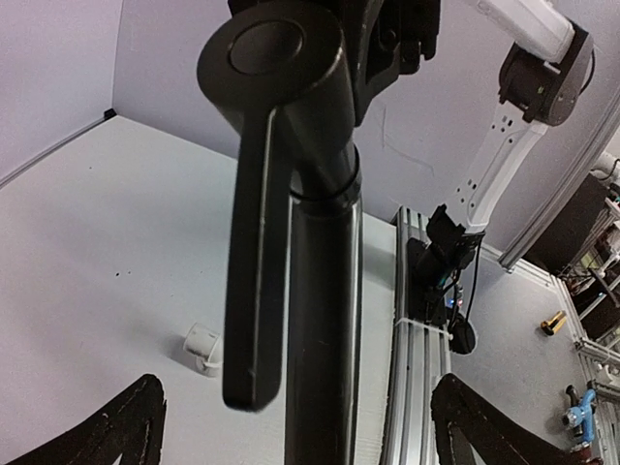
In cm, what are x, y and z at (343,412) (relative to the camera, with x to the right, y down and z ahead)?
(1.4, 6.3, 10.0)

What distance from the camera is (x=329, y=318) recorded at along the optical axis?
0.361 ft

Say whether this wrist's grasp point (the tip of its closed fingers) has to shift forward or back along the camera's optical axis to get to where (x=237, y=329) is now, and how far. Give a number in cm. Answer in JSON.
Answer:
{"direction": "back", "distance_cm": 4.5}

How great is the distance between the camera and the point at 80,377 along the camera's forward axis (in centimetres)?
27.9

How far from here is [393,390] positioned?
1.294ft

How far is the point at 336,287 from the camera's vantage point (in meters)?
0.112

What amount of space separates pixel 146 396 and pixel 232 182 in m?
0.565

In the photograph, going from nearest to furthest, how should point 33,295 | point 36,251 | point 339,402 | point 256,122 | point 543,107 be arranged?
point 256,122, point 339,402, point 543,107, point 33,295, point 36,251

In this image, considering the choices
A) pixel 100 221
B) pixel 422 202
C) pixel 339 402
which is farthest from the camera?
pixel 422 202

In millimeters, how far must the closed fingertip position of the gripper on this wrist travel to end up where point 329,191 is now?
64

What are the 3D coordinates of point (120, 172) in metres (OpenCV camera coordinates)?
(-0.334, -0.100, 0.543)

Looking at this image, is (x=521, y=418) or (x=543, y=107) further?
(x=521, y=418)

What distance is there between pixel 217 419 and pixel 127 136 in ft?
1.959

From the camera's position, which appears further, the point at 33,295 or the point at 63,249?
the point at 63,249

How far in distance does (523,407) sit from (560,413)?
117 mm

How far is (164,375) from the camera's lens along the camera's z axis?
0.321m

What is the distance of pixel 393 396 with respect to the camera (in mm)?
384

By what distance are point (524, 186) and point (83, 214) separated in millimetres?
846

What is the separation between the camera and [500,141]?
0.370 m

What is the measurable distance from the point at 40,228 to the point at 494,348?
774mm

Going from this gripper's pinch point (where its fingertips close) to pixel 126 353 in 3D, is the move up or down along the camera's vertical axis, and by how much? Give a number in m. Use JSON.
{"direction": "down", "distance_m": 0.092}

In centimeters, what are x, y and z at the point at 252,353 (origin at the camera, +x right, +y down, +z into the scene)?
(-0.7, 1.9, 4.7)

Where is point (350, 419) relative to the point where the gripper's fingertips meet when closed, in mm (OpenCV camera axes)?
(17, 15, 7)

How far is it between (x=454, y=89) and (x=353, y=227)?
561 millimetres

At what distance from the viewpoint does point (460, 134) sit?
1.911ft

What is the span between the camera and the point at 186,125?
2.307ft

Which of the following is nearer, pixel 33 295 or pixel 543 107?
pixel 543 107
